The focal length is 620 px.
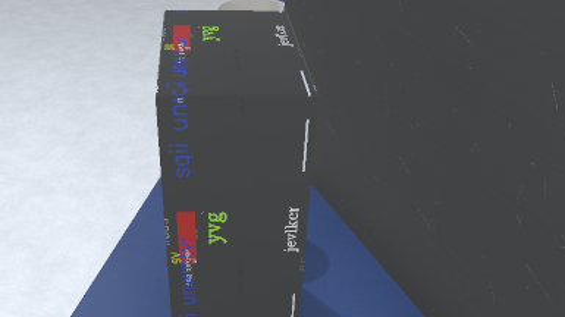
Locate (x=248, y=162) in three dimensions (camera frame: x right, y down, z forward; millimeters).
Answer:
(-13, 2, 249)

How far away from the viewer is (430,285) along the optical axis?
363mm

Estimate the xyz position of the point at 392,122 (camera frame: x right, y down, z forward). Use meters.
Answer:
(0.065, -0.021, 0.366)

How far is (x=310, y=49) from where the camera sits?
0.444 meters

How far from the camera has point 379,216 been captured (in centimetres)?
40.1

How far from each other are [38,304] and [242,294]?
41.38 inches

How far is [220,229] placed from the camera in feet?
0.873

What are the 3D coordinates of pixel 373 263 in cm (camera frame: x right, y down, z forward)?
(6.1, 7.0, 41.3)

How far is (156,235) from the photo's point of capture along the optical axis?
427 mm

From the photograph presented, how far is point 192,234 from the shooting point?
10.45 inches

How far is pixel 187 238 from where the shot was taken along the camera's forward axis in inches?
10.49

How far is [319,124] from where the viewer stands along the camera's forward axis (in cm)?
45.4

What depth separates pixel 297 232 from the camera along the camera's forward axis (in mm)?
272
